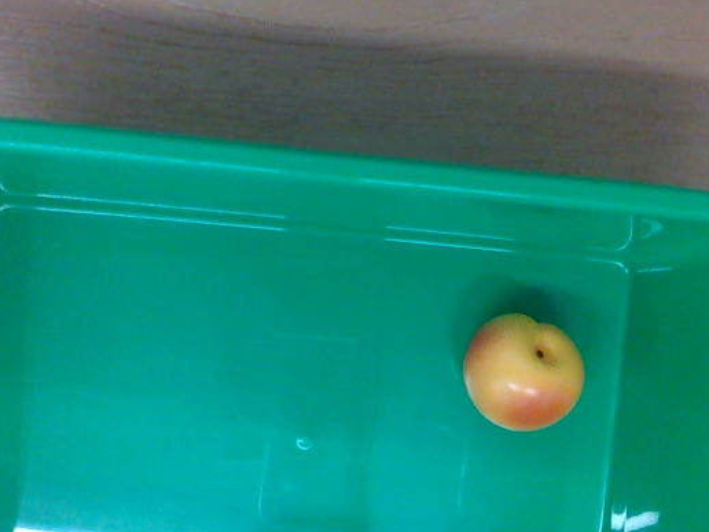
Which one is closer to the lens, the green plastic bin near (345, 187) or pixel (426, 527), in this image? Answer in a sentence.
Of the two, the green plastic bin near (345, 187) and pixel (426, 527), the one nearest the camera is the green plastic bin near (345, 187).
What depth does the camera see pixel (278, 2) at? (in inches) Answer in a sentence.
Pixel (278, 2) appears at a camera distance of 17.8 in.
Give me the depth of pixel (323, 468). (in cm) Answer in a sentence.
The distance from the camera to pixel (323, 468) is 46.4 cm.
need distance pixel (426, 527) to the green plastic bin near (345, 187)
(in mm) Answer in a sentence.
The estimated distance from the green plastic bin near (345, 187) to pixel (426, 527) is 224 mm.
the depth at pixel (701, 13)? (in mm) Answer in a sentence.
The camera sees pixel (701, 13) at a depth of 462 mm.
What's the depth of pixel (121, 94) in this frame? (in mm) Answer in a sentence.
The range from the camera to pixel (121, 94) is 452 mm.
